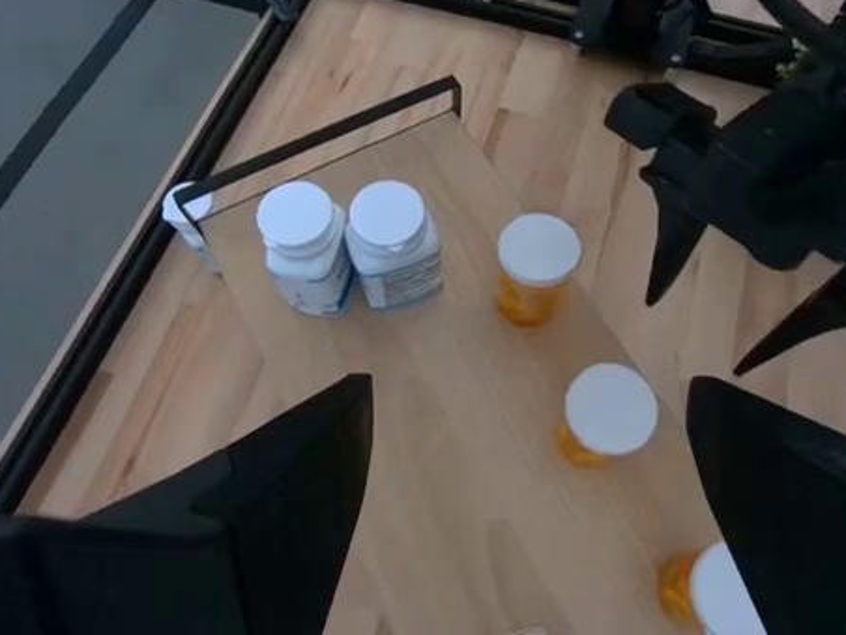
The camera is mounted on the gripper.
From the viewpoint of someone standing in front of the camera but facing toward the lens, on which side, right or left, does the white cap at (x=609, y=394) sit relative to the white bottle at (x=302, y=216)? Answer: left
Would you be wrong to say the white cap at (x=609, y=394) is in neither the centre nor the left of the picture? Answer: no
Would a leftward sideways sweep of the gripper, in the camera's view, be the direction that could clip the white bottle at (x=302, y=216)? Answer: yes
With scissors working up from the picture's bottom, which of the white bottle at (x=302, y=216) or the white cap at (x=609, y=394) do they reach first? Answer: the white cap
